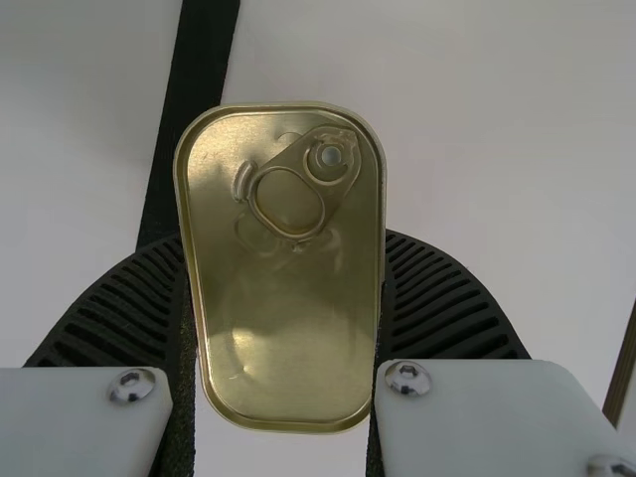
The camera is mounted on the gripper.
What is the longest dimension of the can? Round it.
Roughly 9 cm.
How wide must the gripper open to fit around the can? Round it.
Somewhere near 5 cm.
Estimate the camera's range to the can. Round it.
Depth: 10 cm.
